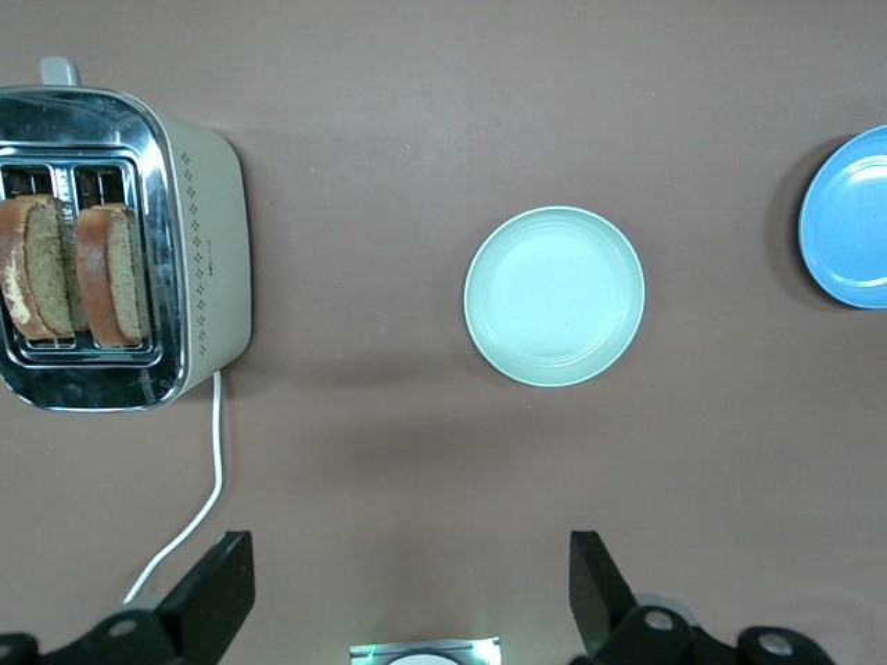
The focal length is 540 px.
How far forward along the gripper's pointing direction does the toaster @ 88,146 sit relative to the gripper's fingertips (centimeters)? -> 24.3 centimeters along the approach axis.
would 30 centimeters of forward travel leave the gripper short of the bread slice @ 32,269 -> No.
Estimate the sideways and vertical offset of the bread slice @ 32,269 from the gripper's line of sight. [centimeters] -> 27.9 centimeters to the left and 9.2 centimeters up.
Tell me which way, left or right, the TCP should go for the toaster @ 88,146. -> My answer: left.
